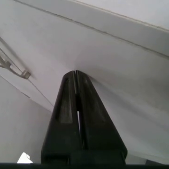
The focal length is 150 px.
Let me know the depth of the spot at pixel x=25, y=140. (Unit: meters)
0.845 m
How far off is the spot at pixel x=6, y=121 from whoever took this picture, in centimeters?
87.7 cm
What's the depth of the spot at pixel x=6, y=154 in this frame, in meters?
0.832 m
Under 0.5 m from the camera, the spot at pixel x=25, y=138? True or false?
False
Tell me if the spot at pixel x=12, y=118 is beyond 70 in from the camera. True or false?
False
